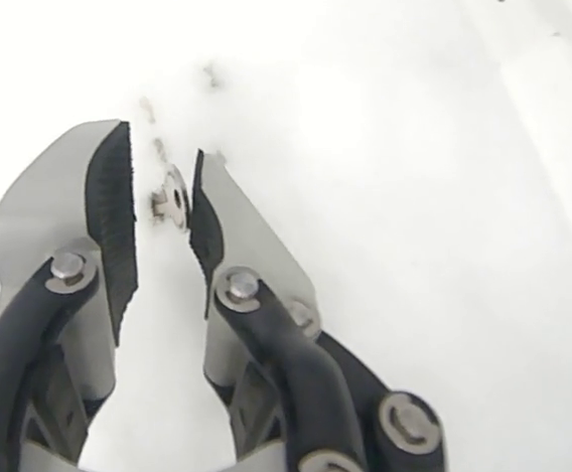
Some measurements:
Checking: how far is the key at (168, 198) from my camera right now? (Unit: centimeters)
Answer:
I'd estimate 15.7 cm.
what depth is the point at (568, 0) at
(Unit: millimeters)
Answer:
153 mm from the camera.
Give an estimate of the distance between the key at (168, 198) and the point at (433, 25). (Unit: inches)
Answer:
My estimate is 3.9 in.
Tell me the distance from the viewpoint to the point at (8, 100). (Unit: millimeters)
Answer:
That's 155 mm.
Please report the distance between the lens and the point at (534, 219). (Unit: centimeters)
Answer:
Close to 15.8 cm.
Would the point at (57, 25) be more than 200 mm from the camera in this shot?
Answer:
Nope
